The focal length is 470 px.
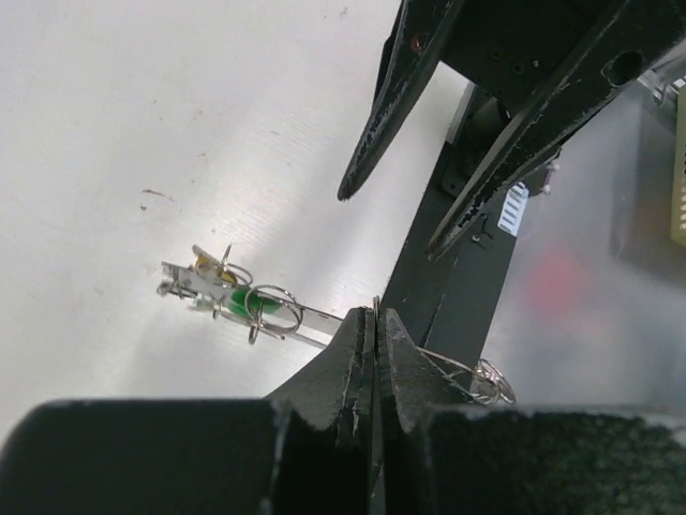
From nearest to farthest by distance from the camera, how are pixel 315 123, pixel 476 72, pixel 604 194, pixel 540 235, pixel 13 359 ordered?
pixel 476 72 < pixel 13 359 < pixel 315 123 < pixel 540 235 < pixel 604 194

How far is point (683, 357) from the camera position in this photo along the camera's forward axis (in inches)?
23.83

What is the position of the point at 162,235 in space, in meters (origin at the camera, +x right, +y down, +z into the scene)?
(-0.155, -0.019, 0.415)

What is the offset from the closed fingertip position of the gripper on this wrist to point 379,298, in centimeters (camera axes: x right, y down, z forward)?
(2.7, 2.2, 32.0)

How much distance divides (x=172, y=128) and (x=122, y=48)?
0.272 feet

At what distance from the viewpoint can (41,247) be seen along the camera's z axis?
1.259 feet

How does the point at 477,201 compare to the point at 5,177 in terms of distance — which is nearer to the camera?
the point at 477,201

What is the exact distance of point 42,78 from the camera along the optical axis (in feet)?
1.339

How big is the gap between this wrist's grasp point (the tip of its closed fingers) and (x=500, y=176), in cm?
6.0

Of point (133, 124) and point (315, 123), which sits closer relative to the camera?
point (133, 124)

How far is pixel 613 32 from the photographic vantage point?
12.2 centimetres

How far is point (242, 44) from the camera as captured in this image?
0.474 meters

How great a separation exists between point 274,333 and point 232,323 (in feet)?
0.133

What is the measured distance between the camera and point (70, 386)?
37.1cm

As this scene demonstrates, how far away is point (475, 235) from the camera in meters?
0.523

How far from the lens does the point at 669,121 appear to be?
2.301ft

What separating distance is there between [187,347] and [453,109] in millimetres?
393

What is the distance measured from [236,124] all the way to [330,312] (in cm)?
20.1

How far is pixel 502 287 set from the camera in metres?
0.524

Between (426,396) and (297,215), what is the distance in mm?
391

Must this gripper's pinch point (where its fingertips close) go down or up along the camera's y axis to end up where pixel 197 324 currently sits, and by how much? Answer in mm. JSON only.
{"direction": "down", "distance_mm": 37}

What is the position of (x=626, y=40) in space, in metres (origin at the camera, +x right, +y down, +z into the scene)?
(0.079, -0.060, 0.122)

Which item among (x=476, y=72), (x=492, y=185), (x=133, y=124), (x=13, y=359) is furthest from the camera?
(x=133, y=124)

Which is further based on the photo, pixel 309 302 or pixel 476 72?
pixel 309 302

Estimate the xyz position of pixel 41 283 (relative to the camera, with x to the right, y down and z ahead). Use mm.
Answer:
(-233, 21, 379)

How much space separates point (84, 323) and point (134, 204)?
4.15 inches

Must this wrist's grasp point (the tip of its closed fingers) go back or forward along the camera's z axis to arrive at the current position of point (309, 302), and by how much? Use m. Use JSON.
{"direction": "forward", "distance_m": 0.297}
